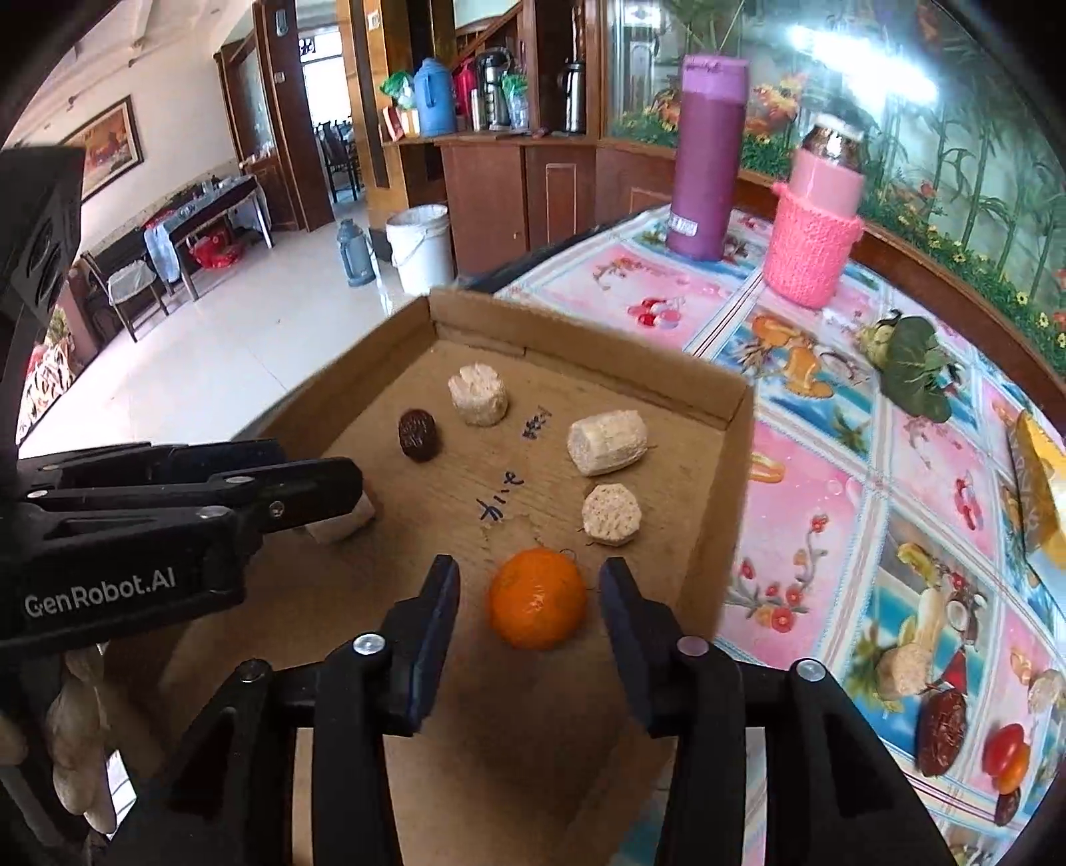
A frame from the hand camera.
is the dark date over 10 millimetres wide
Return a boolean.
true
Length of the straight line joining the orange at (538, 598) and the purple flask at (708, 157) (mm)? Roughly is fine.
~386 millimetres
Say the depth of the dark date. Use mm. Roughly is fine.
Roughly 192 millimetres from the viewpoint.
